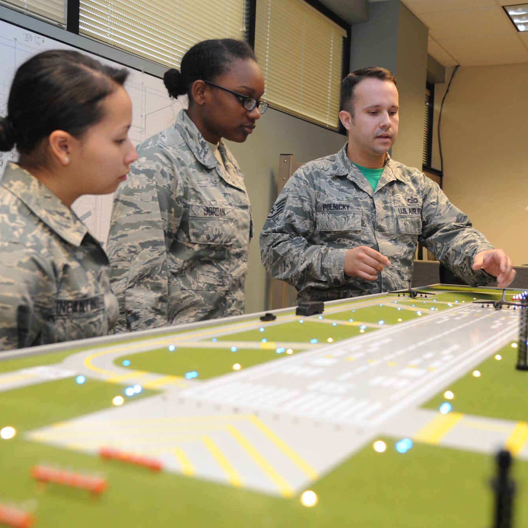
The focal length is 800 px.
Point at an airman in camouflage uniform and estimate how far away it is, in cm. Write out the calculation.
Location: (367, 221)
Opposite edges: (264, 227), (482, 235)
Size in pixels = √((482 − 264)² + (235 − 227)²) = 218 px
Physical size ≈ 60.8 cm
Depth = focal length × physical size / size in pixels = 800 × 60.8 / 218 = 223.1 cm
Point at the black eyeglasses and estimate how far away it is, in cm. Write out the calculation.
Location: (244, 99)
Opposite edges: (203, 81), (265, 109)
Size in pixels = √((265 − 203)² + (109 − 81)²) = 68 px
Physical size ≈ 15.7 cm
Depth = focal length × physical size / size in pixels = 800 × 15.7 / 68 = 184.7 cm
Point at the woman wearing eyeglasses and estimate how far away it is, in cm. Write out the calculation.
Location: (190, 198)
Opposite edges: (159, 324), (228, 39)
Size in pixels = √((228 − 159)² + (324 − 39)²) = 293 px
Physical size ≈ 65.4 cm
Depth = focal length × physical size / size in pixels = 800 × 65.4 / 293 = 178.6 cm
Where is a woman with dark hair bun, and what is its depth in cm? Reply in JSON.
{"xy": [35, 216], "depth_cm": 133.1}
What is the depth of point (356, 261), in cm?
197.0
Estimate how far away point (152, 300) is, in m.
1.652
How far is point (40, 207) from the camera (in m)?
1.335
